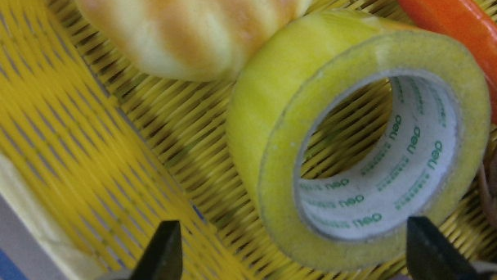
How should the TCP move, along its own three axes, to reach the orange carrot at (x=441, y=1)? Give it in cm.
Right 8.2 cm, up 10.1 cm, forward 5.1 cm
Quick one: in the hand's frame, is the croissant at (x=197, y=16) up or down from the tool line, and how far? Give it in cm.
Up 8.9 cm
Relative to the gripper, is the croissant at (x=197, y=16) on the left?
Yes
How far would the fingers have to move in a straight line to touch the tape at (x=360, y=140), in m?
Around 0.082 m
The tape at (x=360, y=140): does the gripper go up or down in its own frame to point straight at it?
Up
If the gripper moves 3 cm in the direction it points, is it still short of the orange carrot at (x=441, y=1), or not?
Yes
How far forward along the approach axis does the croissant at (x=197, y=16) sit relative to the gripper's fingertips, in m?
Around 0.010 m
